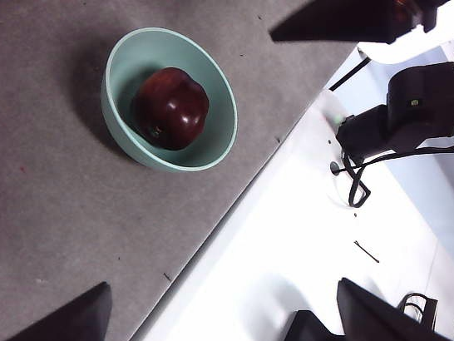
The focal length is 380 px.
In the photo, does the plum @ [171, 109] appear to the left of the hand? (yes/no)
yes
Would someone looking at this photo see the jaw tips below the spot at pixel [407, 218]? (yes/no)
yes
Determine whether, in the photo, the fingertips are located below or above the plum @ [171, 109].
below
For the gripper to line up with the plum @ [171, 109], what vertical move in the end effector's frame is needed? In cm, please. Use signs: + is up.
3.3
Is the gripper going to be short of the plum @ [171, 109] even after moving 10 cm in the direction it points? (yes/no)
yes
